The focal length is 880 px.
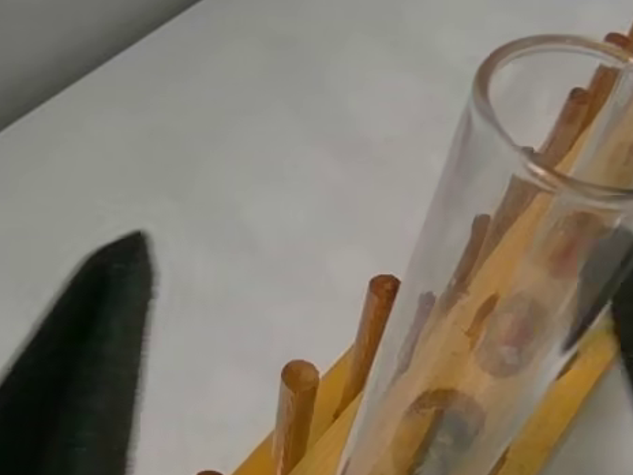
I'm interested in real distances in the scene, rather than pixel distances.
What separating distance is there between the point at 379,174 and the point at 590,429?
117mm

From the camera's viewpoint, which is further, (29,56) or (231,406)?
(29,56)

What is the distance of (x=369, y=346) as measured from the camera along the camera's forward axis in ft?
0.640

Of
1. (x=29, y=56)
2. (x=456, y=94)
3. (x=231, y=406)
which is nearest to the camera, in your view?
(x=231, y=406)

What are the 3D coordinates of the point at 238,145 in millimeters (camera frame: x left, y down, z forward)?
(29, -34, 328)

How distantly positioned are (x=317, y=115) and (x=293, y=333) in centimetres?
10.0

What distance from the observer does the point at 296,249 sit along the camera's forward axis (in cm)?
29.9

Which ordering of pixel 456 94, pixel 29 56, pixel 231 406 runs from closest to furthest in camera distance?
1. pixel 231 406
2. pixel 29 56
3. pixel 456 94

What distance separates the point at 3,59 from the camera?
0.318 meters

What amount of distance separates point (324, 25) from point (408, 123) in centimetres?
6.5

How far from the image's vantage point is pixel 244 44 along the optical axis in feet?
1.199

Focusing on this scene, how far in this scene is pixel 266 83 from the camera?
0.351 m

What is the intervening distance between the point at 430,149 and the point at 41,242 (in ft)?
0.476

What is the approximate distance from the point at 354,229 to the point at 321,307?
0.115 feet

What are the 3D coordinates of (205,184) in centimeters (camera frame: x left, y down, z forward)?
(4.0, -1.8, 31.5)

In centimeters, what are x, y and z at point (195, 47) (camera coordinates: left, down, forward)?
(4.9, -7.7, 36.2)

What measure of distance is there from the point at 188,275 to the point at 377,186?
77 millimetres

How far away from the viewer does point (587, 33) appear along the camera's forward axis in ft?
1.266

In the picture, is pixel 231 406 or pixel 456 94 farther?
pixel 456 94

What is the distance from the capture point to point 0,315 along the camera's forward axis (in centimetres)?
27.4

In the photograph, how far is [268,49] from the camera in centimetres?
36.4

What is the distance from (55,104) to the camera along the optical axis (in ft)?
1.099
